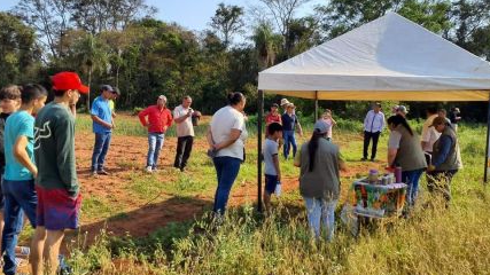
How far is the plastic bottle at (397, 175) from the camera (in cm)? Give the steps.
Edges: (397, 166), (397, 183)
Real span ≈ 21.7 cm
Span in the image = 183 − 166 = 17 px
Focal length ≈ 440 px
Depth = focal length × real span / span in the image = 440 × 21.7 / 17 = 561.6 cm
